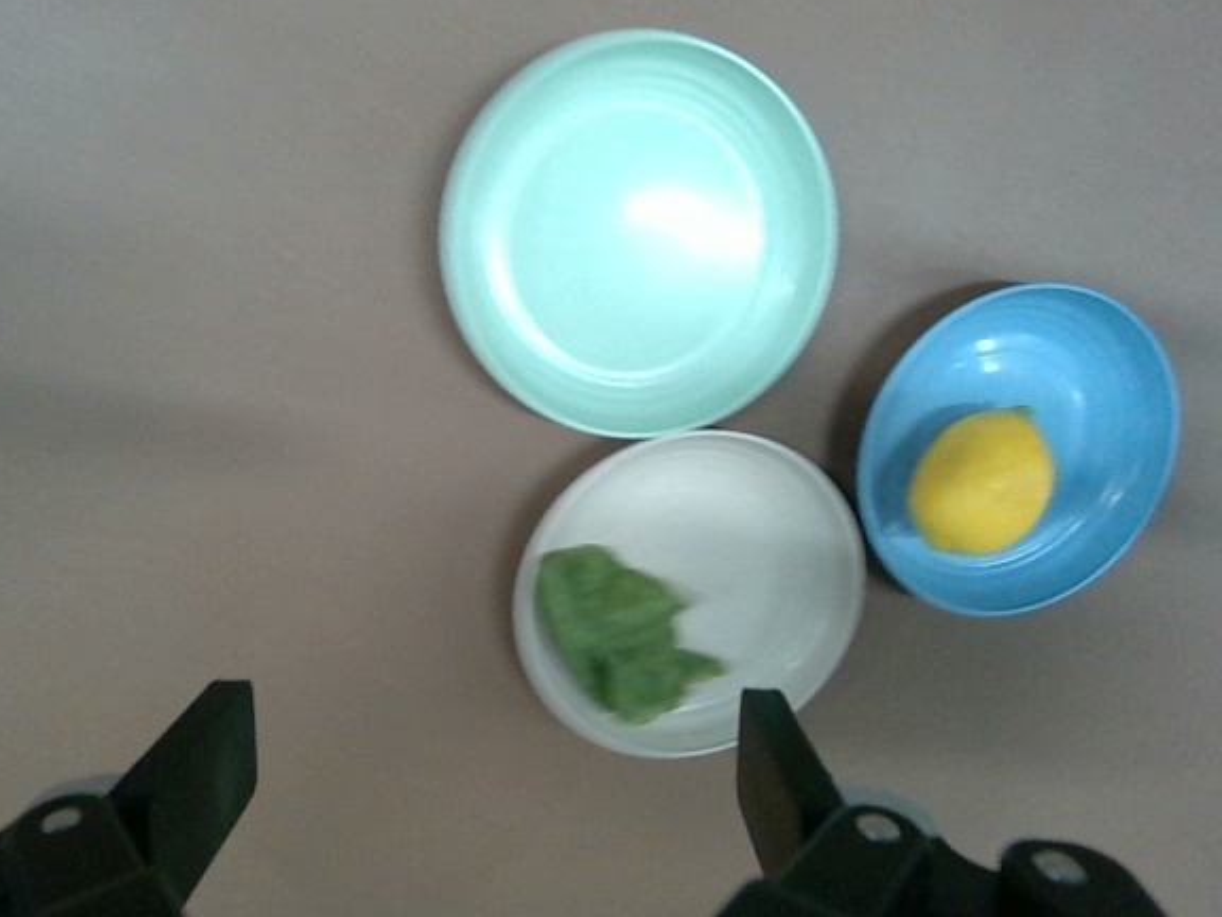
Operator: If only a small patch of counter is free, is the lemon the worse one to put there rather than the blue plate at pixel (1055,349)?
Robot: No
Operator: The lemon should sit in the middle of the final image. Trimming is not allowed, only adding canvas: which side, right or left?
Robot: Right
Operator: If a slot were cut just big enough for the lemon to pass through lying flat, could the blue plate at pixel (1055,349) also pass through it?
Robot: No
